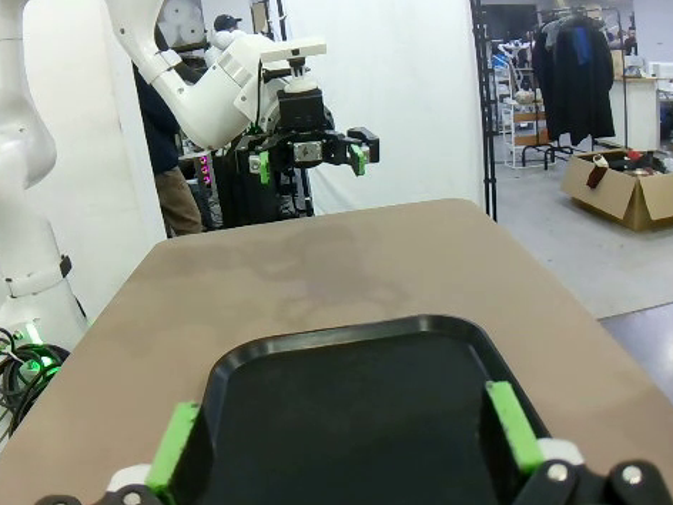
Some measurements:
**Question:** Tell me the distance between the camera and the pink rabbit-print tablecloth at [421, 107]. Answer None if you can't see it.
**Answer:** None

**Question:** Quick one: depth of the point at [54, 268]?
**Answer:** 74.5 cm

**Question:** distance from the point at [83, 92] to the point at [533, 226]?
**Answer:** 283.2 cm

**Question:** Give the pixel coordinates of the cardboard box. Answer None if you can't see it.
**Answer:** [625, 189]

